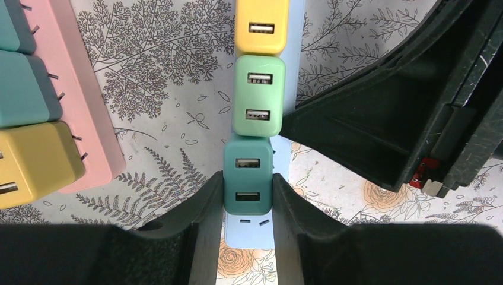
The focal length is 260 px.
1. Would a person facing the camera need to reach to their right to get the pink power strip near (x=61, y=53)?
yes
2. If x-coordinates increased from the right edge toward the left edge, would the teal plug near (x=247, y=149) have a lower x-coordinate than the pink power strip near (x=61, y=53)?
yes
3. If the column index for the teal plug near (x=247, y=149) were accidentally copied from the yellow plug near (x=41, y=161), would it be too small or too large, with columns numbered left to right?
too small
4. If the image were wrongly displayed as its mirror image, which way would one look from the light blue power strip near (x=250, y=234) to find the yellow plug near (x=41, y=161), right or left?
right
